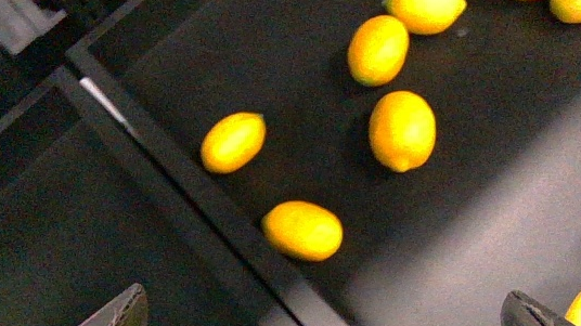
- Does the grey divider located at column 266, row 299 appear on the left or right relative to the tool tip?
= left
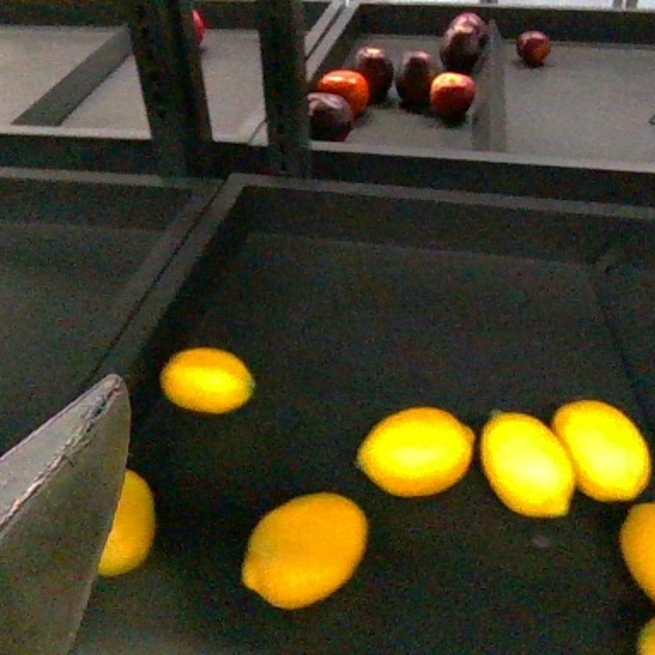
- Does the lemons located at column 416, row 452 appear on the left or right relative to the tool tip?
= right
